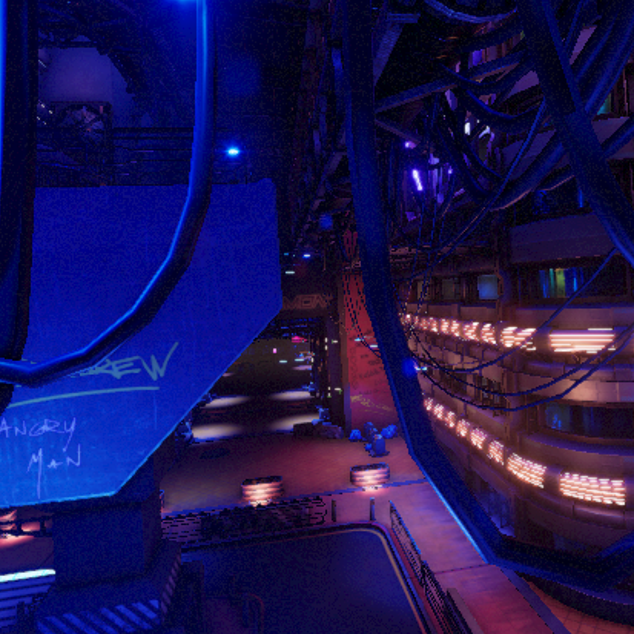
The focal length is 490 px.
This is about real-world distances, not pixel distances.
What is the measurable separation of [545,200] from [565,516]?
1093 cm

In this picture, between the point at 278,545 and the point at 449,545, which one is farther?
the point at 278,545

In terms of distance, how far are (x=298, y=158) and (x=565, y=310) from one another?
586 inches

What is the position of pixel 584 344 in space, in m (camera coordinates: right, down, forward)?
(8.43, 0.85, 14.79)

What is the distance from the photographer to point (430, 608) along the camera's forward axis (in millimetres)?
17373

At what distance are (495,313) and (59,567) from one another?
635 inches

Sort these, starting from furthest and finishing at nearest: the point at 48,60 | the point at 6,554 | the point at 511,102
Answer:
the point at 48,60
the point at 6,554
the point at 511,102

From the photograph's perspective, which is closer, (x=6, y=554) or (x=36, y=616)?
(x=36, y=616)

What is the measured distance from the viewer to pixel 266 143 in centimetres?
2532

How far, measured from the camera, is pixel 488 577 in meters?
18.7

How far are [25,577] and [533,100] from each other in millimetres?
27971

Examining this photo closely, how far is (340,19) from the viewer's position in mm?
8839

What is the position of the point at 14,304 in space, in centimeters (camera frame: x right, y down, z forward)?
(-75, -4, 132)

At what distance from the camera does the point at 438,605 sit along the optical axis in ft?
54.6

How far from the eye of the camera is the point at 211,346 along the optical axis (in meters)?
10.4

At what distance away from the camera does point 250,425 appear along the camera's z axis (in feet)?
145

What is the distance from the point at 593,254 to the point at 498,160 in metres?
5.11

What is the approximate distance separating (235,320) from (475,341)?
1353 cm

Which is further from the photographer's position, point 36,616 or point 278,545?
point 278,545

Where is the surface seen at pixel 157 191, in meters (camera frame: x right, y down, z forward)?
(-3.19, -2.60, 10.20)

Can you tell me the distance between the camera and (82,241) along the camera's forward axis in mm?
10134

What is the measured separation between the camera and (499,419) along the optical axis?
20.0 meters

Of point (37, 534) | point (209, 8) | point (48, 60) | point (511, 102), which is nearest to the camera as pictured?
point (209, 8)
